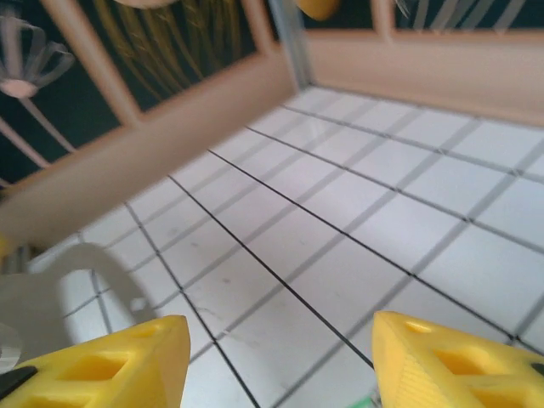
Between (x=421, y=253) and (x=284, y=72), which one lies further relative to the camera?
(x=284, y=72)

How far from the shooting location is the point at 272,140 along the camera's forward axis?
669mm

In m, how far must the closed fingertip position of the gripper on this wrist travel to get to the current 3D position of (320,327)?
0.27

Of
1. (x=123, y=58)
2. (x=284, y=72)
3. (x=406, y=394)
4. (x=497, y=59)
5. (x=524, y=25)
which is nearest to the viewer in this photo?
(x=406, y=394)

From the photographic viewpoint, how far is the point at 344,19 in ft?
2.20

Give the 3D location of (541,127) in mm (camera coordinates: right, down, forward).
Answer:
(373, -112, 461)

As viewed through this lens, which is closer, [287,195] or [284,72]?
[287,195]

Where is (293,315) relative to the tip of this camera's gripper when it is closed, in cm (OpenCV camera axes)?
(2.1, 8.1, 26.6)

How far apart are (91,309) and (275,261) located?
0.27 metres

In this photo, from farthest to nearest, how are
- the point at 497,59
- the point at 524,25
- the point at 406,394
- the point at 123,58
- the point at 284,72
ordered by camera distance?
the point at 284,72
the point at 123,58
the point at 497,59
the point at 524,25
the point at 406,394

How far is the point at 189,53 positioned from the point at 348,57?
338 mm

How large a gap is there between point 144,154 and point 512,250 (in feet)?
2.17

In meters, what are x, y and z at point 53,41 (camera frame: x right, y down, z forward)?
(-0.374, -0.284, 0.568)

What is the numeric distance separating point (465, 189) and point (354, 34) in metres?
0.42

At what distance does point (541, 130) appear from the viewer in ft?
1.48

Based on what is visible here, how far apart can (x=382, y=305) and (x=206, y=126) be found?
1.908ft

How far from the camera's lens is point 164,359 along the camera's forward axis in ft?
0.25

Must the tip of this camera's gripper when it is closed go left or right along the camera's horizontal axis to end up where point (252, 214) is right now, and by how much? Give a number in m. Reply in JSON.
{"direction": "left", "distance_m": 0.032}

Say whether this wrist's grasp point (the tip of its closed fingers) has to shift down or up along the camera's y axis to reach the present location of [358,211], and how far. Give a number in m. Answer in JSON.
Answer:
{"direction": "up", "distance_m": 0.030}

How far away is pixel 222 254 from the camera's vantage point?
0.47 m

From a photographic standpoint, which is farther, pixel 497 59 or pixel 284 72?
pixel 284 72

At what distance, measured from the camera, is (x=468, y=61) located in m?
0.52

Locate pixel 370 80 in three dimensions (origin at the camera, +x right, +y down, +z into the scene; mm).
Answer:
(208, -269, 707)

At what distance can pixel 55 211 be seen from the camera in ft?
2.16

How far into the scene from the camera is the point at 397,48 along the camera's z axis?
60.9 cm

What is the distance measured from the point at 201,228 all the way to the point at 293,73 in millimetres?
520

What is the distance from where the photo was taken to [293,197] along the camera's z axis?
51.1cm
